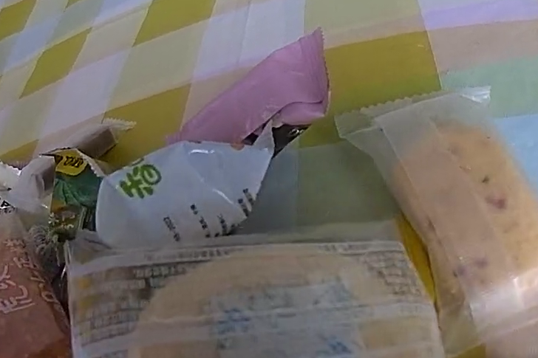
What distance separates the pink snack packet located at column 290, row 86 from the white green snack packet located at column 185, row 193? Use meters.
0.048 m

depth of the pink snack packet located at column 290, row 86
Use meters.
0.134 m

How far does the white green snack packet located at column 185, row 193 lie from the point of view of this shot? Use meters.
0.115 m

